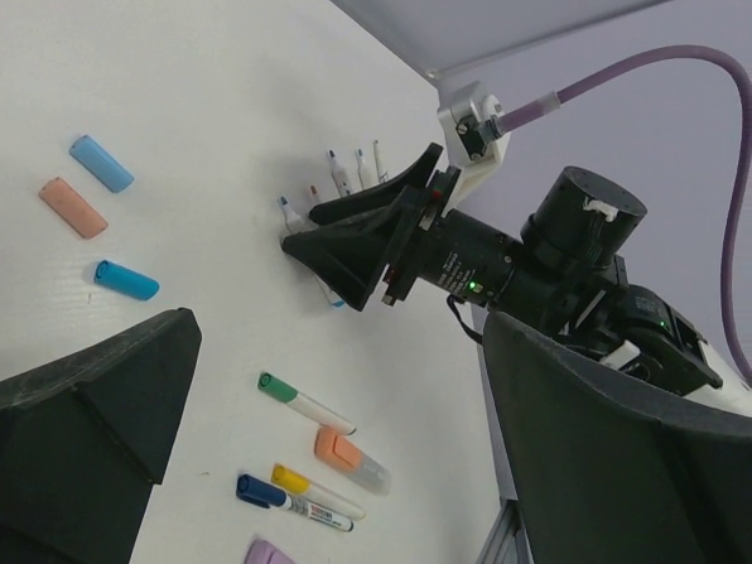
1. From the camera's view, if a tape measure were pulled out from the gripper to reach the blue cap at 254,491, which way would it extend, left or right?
left
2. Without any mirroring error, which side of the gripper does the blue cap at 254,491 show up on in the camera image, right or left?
left
